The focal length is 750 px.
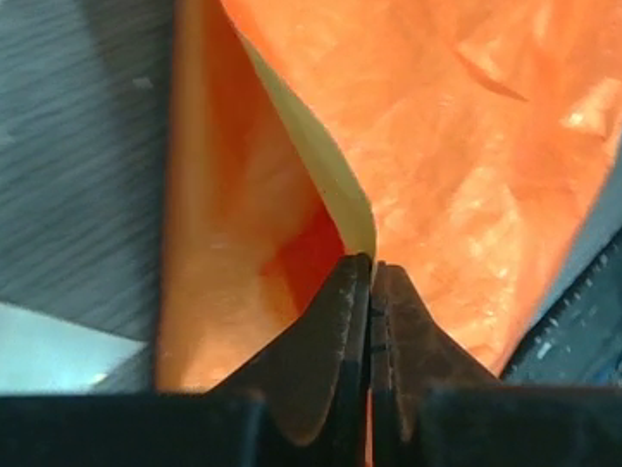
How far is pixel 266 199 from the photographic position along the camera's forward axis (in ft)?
0.65

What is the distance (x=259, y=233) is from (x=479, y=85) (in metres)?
0.08

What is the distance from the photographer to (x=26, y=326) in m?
0.17

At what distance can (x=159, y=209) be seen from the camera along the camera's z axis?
18.9 cm

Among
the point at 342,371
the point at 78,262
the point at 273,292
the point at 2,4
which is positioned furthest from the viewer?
the point at 273,292

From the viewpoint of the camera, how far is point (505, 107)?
0.708ft

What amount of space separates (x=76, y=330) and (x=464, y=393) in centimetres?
15.9

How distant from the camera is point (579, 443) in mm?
32

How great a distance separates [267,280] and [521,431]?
16.9 centimetres

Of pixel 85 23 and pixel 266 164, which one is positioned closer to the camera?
pixel 85 23

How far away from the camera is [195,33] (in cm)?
18.1

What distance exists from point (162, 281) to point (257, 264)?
24 mm

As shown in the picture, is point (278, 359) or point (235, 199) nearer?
point (278, 359)

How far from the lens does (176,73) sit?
0.18 m

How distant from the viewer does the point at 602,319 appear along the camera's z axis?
384mm

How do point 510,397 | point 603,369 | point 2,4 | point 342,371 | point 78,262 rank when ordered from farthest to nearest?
point 603,369 → point 78,262 → point 2,4 → point 342,371 → point 510,397

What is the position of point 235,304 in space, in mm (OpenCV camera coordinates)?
(-19, 18, 197)

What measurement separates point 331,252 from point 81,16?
0.288 feet

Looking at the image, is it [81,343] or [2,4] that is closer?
[2,4]

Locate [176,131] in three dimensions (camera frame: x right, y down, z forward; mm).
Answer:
(-33, -25, 186)

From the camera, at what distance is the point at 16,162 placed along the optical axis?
0.535 ft

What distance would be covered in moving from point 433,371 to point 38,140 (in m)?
0.11

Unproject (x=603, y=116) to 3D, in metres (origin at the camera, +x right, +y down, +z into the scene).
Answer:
(0.098, -0.039, 0.238)
